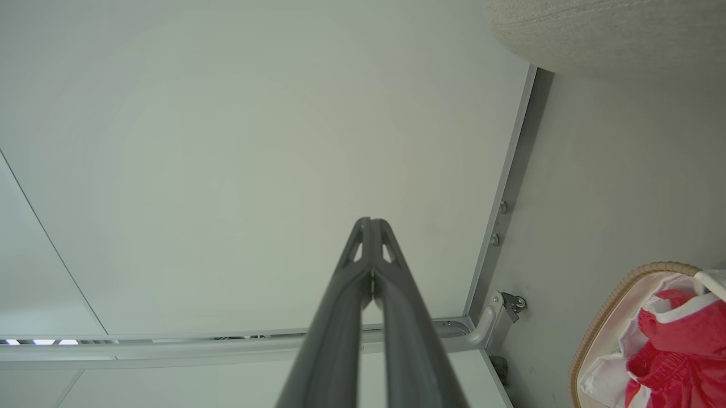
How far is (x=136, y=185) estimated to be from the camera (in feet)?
2.026

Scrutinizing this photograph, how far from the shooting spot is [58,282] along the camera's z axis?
0.702 m

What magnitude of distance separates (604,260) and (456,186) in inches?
13.02

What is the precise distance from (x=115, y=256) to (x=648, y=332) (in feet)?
3.401

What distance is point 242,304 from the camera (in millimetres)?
811

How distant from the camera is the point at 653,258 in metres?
0.419

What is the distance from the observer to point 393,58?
566mm

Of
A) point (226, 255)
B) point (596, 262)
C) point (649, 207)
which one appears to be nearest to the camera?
point (649, 207)

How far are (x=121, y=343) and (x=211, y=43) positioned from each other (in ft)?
2.923

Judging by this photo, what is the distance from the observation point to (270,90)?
570 millimetres

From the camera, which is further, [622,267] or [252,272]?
[252,272]

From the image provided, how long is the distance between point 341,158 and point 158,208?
1.484 feet

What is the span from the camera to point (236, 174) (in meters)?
0.637

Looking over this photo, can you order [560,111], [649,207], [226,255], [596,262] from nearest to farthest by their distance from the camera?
[649,207]
[596,262]
[560,111]
[226,255]

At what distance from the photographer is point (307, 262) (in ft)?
2.534

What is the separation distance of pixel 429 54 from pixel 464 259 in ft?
1.865

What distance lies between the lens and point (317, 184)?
0.675 meters

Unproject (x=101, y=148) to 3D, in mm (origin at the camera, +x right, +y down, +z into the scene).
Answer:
(-558, -117, 572)

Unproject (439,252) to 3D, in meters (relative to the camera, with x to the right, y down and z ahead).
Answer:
(0.221, 0.144, 0.804)

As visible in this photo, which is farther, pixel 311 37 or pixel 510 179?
pixel 510 179

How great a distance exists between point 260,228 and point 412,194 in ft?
1.301

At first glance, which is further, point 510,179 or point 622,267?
point 510,179

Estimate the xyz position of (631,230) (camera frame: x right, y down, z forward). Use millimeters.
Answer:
(455, 46, 454)
